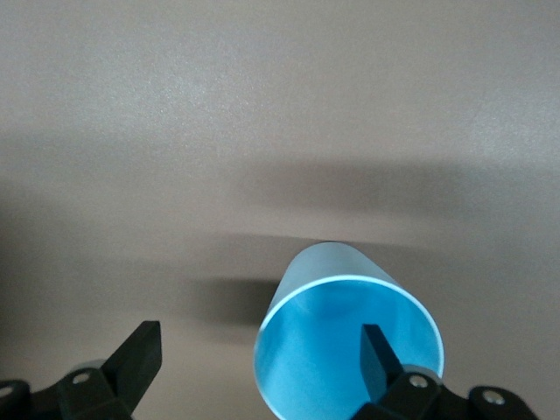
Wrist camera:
> Let me know whether the point at column 367, row 193 is farther from the camera than 0.1 metres.
yes
> Who's farther from the camera here, the point at column 543, row 97 or the point at column 38, row 262?
The point at column 38, row 262 lies farther out.
> Judge whether the point at column 121, row 267 lies more than 0.09 metres away from the camera.
yes
> If I'm looking through this camera, how far away is the point at column 402, row 86?
That's 0.191 metres.
> The point at column 90, row 192 is how far from the camera?
I'd estimate 0.211 metres.
> Along the viewing direction, how far away is the point at column 286, row 336?
About 0.188 metres from the camera.
